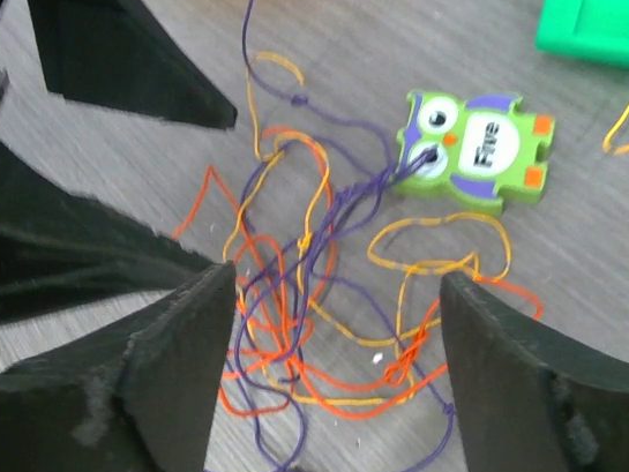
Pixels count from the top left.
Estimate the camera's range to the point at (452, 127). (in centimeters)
22.8 cm.
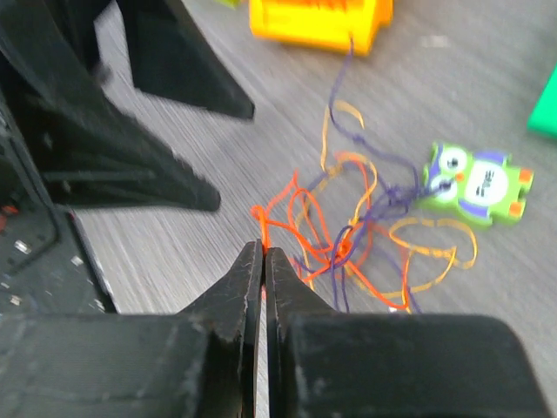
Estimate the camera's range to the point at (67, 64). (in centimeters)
12.7 cm.
